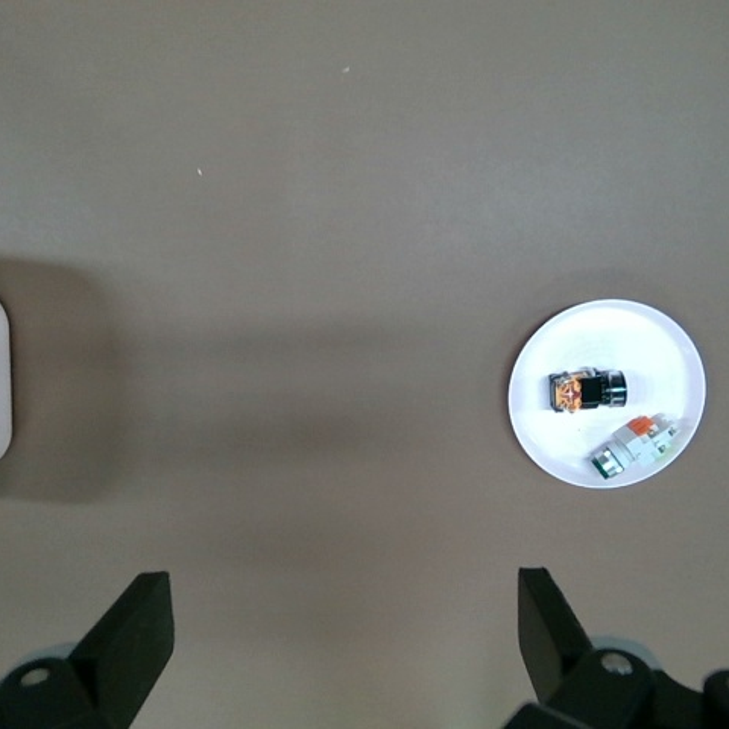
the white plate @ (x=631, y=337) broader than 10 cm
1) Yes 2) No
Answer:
1
